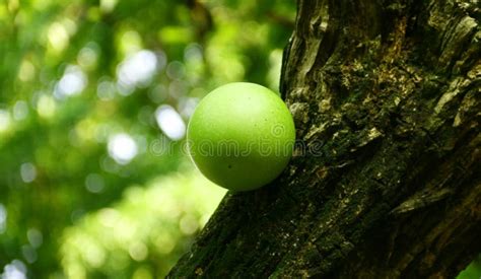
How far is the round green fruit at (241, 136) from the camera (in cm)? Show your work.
Endpoints: (186, 135), (295, 135)
Physical size ≈ 11.7 cm
Size in the image = 295 − 186 = 109 px
Focal length ≈ 1490 px
Depth = focal length × physical size ÷ size in the image = 1490 × 11.7 ÷ 109 = 159.9 cm
